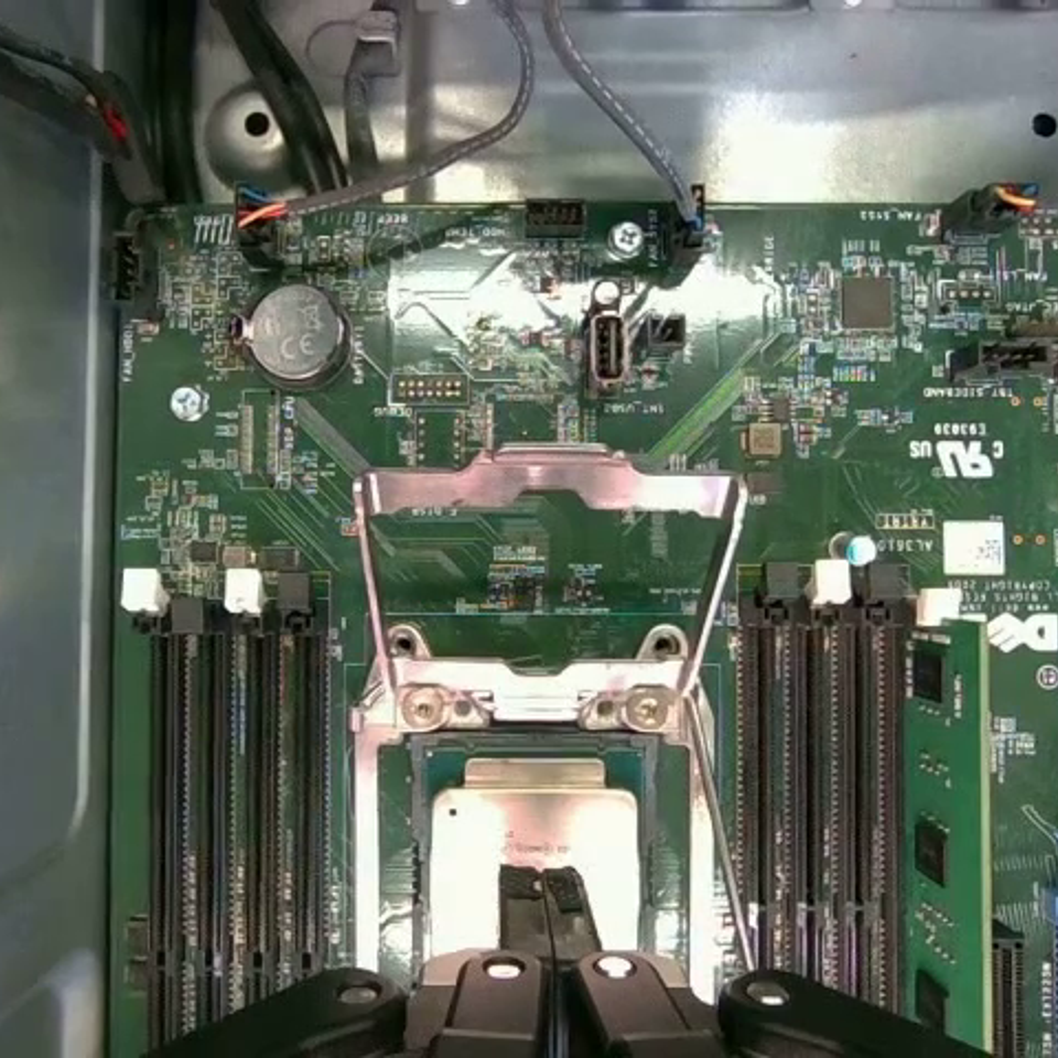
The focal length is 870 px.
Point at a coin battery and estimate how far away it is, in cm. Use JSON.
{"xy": [296, 331], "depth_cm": 18.1}
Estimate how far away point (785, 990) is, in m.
0.10
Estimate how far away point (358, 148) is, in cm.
20.6
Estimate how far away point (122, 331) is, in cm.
18.9
